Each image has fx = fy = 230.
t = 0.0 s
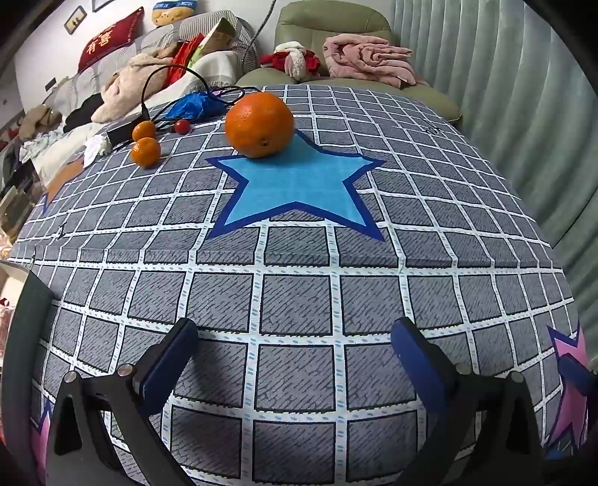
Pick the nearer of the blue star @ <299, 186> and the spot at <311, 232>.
The spot at <311, 232>.
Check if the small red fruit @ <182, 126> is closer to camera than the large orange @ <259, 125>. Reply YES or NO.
NO.
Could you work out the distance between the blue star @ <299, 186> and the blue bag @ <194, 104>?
23.0 cm.
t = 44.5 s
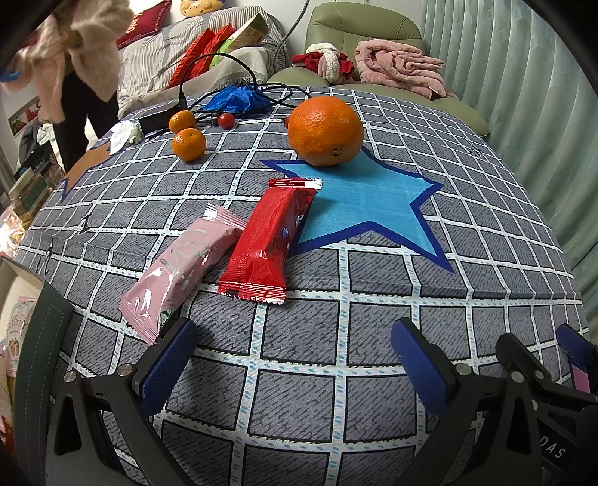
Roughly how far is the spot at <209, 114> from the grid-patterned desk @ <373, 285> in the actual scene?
30.4 cm.
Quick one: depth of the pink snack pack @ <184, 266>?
11.3 cm.
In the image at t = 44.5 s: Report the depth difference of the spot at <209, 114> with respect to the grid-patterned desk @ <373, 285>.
14.2 cm.
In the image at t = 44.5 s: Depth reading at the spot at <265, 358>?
10.1 cm.
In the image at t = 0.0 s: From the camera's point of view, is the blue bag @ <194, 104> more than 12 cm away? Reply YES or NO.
YES.
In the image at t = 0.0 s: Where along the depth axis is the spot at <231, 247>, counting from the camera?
13.9 cm.
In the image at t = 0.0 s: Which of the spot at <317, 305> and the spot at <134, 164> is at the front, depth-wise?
The spot at <317, 305>.
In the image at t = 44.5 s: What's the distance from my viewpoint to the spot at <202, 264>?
11.9 cm.
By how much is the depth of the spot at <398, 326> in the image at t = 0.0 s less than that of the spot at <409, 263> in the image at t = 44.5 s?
3.4 cm.
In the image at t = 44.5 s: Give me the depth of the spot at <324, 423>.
8.2 cm.
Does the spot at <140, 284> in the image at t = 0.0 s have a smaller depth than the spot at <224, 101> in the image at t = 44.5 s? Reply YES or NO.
YES.
